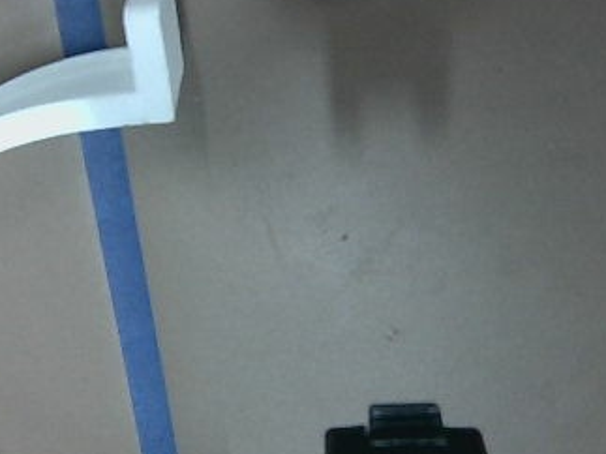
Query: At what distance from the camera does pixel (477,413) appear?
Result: roughly 25 centimeters
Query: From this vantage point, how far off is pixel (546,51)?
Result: roughly 19 centimeters
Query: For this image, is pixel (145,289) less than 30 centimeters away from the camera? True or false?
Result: true
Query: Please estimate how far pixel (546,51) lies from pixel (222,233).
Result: roughly 9 centimeters
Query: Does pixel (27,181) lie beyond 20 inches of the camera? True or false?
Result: false
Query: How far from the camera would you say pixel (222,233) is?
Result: roughly 22 centimeters
